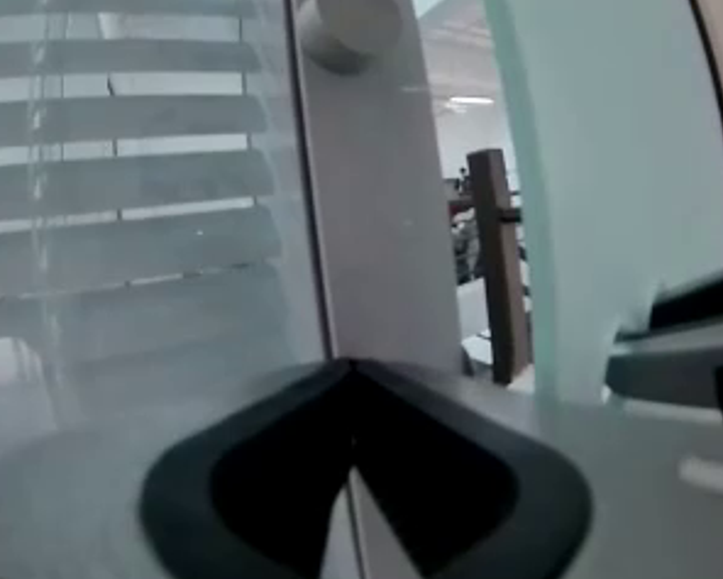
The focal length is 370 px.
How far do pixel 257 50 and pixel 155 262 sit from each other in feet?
0.261

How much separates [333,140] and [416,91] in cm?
3.5

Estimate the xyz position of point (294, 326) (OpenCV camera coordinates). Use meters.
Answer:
(-0.022, 0.013, 0.124)

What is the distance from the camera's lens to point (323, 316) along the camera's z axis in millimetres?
121

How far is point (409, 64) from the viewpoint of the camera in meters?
0.108

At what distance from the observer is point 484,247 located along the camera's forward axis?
1731 millimetres

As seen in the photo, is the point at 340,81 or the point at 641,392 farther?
the point at 641,392

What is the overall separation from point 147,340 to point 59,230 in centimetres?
4.7

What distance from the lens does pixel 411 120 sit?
112 mm

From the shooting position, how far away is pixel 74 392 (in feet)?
0.361

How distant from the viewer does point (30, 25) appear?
77 mm

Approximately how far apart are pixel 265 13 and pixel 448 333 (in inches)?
5.08

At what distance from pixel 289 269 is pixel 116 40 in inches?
3.96

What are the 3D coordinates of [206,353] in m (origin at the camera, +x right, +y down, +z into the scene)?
(-0.050, 0.023, 0.119)

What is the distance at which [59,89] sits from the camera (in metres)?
0.087

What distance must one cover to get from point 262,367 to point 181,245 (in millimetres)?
48

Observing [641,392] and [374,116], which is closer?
[374,116]

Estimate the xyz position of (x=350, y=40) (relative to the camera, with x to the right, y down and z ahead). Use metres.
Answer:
(-0.002, -0.074, 0.093)

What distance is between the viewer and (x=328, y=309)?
0.389 ft

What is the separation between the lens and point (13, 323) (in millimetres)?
100

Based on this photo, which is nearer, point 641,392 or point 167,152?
point 167,152
